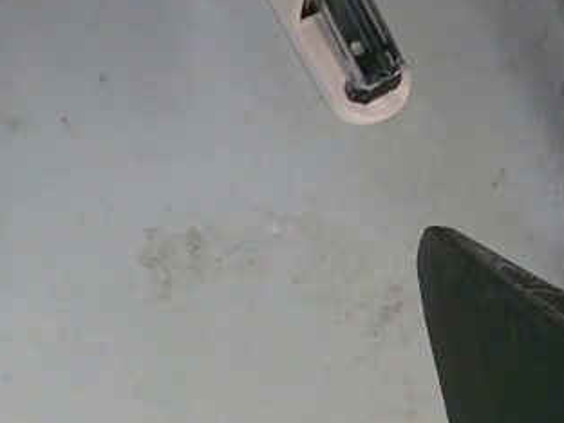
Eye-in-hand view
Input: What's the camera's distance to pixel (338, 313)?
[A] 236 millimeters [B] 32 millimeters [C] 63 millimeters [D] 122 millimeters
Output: [A] 236 millimeters
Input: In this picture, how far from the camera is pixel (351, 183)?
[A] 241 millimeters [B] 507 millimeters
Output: [A] 241 millimeters
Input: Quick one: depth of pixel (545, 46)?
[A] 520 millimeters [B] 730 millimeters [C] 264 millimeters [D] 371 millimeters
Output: [C] 264 millimeters
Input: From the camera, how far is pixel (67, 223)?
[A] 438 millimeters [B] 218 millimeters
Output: [B] 218 millimeters
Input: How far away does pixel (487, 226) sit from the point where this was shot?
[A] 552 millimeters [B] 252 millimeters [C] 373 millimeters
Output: [B] 252 millimeters
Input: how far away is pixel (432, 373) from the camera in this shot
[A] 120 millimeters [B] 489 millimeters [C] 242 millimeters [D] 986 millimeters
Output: [C] 242 millimeters
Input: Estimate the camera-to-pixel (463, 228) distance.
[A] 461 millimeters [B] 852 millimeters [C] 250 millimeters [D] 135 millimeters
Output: [C] 250 millimeters
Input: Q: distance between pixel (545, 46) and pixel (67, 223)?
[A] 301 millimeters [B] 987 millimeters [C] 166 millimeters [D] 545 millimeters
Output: [C] 166 millimeters
